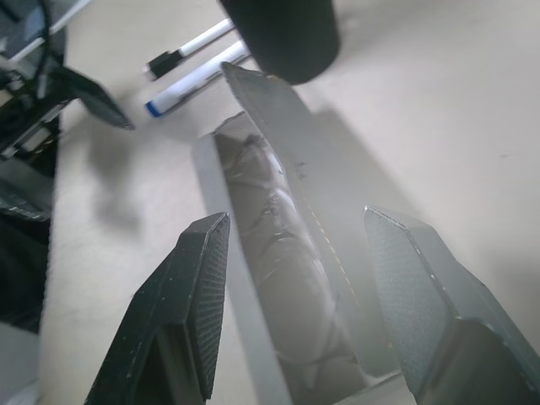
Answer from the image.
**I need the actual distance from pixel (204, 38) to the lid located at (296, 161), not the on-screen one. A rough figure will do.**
216mm

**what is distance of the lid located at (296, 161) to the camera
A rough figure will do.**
140mm

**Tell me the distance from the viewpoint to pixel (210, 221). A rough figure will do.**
87mm

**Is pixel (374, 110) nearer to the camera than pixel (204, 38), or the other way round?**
pixel (374, 110)

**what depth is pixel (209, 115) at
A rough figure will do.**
254mm

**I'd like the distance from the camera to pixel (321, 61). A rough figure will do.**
214mm

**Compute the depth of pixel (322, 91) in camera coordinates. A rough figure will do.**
215mm

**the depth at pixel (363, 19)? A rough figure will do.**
232mm

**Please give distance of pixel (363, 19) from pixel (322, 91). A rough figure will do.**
66mm

